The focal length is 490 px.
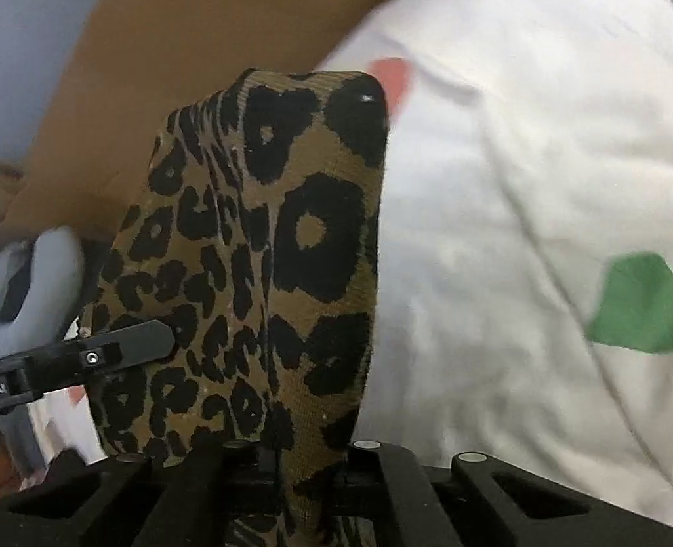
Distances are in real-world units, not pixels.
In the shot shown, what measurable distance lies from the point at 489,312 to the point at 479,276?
1.9 centimetres

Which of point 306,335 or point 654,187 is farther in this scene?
point 654,187

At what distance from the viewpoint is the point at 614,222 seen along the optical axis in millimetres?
178

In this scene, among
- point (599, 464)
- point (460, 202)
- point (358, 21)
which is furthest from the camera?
point (358, 21)

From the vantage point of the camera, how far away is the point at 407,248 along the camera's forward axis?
0.899 feet

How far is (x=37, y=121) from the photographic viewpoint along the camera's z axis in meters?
0.572

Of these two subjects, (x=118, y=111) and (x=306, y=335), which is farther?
(x=118, y=111)

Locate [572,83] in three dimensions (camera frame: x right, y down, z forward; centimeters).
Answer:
(11.5, -9.4, 20.6)

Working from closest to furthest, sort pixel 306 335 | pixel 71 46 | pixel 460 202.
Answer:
pixel 306 335, pixel 460 202, pixel 71 46

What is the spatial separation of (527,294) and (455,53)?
0.156m

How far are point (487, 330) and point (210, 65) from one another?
372mm

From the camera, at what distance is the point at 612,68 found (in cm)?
19.0

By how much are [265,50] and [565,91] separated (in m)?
0.297

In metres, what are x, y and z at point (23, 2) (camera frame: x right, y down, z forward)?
(-0.335, -0.310, 0.398)

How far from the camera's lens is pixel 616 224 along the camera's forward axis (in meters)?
0.177

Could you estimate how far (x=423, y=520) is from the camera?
68mm

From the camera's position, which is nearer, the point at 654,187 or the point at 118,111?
the point at 654,187

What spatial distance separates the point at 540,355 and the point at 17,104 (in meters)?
0.676

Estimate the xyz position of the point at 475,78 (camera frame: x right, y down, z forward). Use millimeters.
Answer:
(79, -111, 255)

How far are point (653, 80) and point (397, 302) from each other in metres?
0.178

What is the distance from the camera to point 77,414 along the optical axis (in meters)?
0.615

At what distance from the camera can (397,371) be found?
252 millimetres

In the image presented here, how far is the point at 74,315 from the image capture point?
2.224 feet
